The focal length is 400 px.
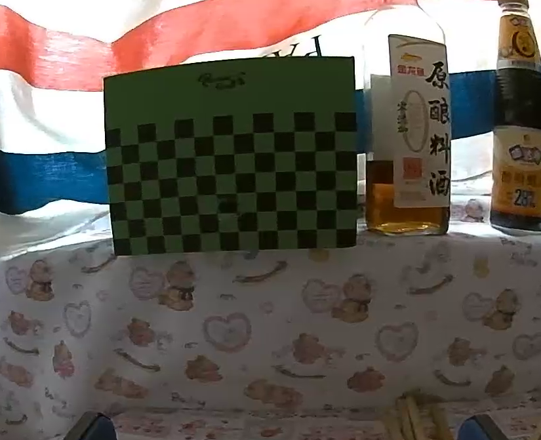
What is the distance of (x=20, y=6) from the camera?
29.2cm

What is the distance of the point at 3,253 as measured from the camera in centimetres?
31.4

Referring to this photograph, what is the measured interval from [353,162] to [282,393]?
7.40 inches

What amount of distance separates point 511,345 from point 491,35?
0.299m

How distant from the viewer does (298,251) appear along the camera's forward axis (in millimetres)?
293

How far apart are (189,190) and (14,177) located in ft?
0.623

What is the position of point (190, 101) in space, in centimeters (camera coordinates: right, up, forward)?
(-5.3, 8.1, 26.2)

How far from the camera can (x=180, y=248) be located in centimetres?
27.9

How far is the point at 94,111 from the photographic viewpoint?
0.342 m

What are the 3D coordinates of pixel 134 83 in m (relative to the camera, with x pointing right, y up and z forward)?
(-0.094, 0.099, 0.262)

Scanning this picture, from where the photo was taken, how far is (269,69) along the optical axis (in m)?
0.257

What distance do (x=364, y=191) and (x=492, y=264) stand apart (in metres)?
0.122

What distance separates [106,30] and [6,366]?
34.7cm

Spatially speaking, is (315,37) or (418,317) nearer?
(418,317)

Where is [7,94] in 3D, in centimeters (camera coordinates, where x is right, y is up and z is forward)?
(-22.9, 12.3, 29.2)

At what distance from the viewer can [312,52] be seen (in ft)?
1.181

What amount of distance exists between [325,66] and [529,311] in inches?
10.23

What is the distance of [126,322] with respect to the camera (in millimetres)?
301

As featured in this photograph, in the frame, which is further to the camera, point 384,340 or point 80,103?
point 80,103

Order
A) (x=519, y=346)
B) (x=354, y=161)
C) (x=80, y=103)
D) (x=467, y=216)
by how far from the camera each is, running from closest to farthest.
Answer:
(x=354, y=161)
(x=519, y=346)
(x=80, y=103)
(x=467, y=216)

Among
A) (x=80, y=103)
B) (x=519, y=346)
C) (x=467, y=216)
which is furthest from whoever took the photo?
(x=467, y=216)

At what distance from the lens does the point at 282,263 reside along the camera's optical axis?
294 mm
